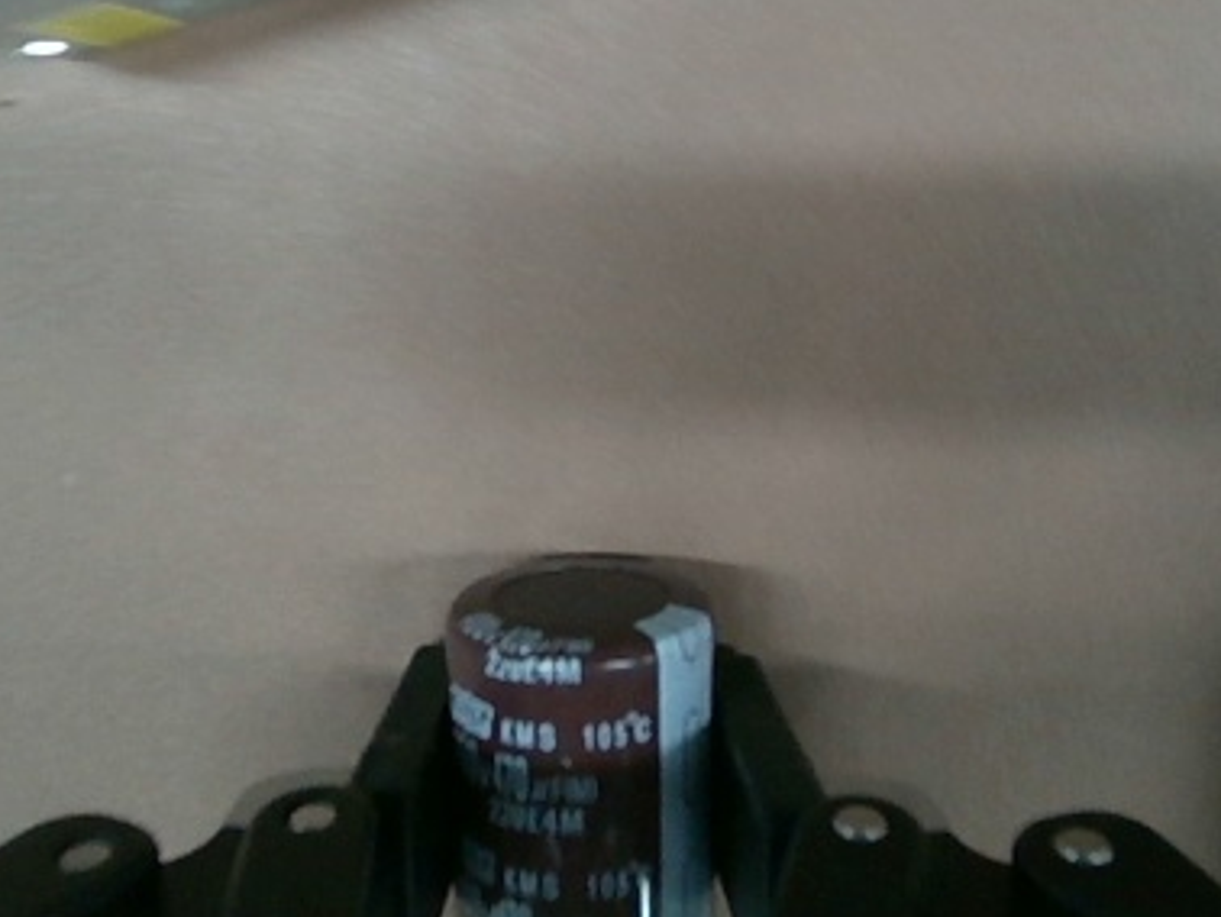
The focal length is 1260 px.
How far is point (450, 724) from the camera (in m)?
0.146
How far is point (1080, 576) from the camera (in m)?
0.153
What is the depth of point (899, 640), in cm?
15.6
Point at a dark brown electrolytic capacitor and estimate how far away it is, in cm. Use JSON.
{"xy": [570, 779], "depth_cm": 12.7}
